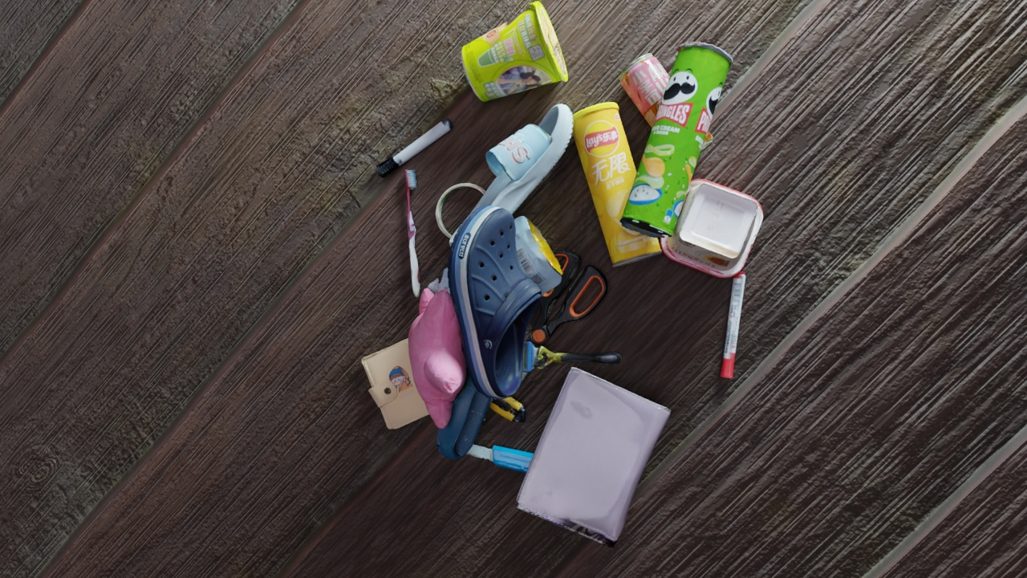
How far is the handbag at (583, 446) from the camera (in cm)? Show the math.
Opposite edges: (619, 387), (561, 526)
True span parallel to the image plane ≈ 20.1 cm
Apparent span = √((619 − 561)² + (526 − 387)²) = 151 px
Focal length ≈ 740 px
Depth = focal length × true span / apparent span = 740 × 20.1 / 151 = 98.5 cm
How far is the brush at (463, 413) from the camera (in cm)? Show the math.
Opposite edges: (481, 392), (445, 457)
True span parallel to the image plane ≈ 10.2 cm
Apparent span = √((481 − 445)² + (457 − 392)²) = 74 px
Depth = focal length × true span / apparent span = 740 × 10.2 / 74 = 102.0 cm
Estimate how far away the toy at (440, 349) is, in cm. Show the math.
Opposite edges: (427, 288), (446, 425)
True span parallel to the image plane ≈ 18.2 cm
Apparent span = √((446 − 427)² + (425 − 288)²) = 138 px
Depth = focal length × true span / apparent span = 740 × 18.2 / 138 = 97.6 cm
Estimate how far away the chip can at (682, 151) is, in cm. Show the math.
Opposite edges: (708, 44), (645, 234)
True span parallel to the image plane ≈ 25.2 cm
Apparent span = √((708 − 645)² + (234 − 44)²) = 200 px
Depth = focal length × true span / apparent span = 740 × 25.2 / 200 = 93.2 cm
